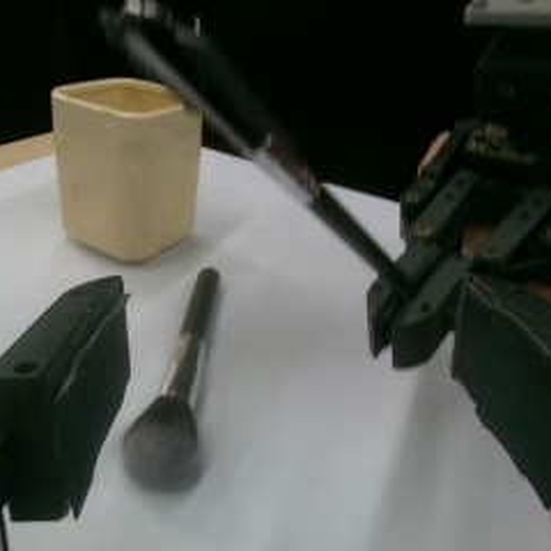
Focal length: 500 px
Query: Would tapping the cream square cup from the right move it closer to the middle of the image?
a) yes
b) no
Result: b
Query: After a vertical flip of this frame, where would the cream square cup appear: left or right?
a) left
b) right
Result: a
